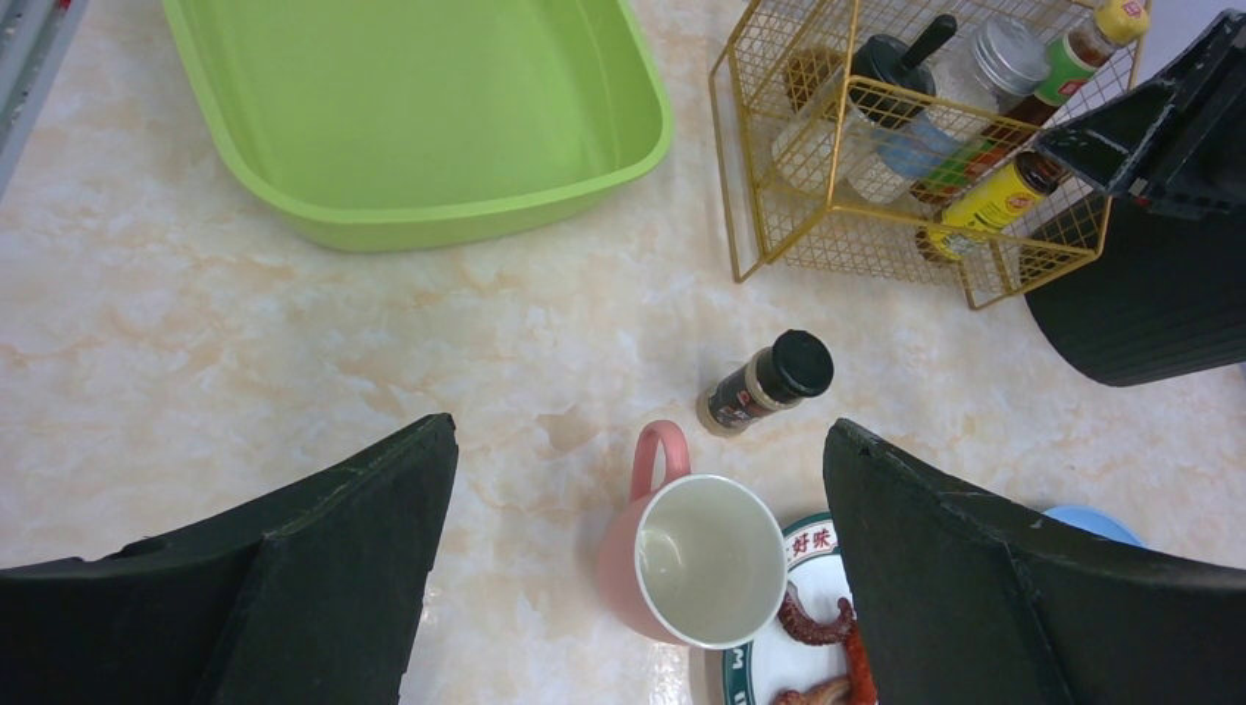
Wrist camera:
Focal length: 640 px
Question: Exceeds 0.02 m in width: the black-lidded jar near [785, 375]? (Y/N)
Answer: Y

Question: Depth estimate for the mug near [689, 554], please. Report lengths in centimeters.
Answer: The camera is 38.1 cm from the mug near [689, 554].

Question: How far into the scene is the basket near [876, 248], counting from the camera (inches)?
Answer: That's 22.4 in.

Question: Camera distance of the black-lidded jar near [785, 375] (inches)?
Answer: Estimated at 14.1 in.

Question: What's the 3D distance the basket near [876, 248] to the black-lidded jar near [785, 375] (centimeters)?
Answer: Looks like 27.1 cm.

